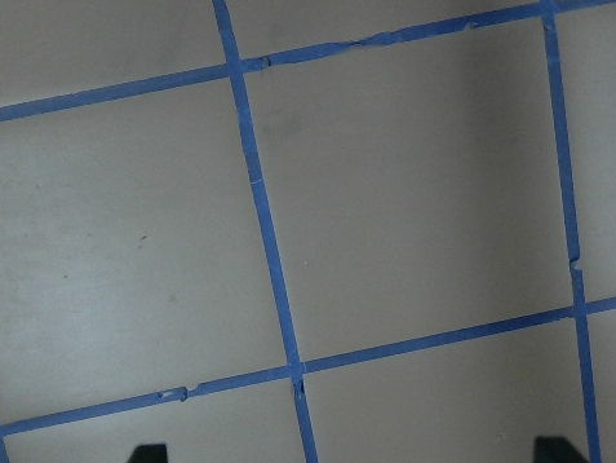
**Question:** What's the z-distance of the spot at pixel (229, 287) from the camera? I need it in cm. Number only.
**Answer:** 47.2

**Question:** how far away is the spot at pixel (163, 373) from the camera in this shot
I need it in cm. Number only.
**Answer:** 48.0

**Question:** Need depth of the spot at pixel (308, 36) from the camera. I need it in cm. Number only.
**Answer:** 44.5

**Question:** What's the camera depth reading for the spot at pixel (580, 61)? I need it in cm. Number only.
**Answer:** 46.2

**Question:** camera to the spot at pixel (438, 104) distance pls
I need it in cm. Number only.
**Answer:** 46.0

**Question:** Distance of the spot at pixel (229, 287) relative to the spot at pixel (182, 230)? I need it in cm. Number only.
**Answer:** 5.7

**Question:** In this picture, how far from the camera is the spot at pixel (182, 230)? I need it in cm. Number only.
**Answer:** 46.2

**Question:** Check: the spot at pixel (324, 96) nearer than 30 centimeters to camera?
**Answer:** no

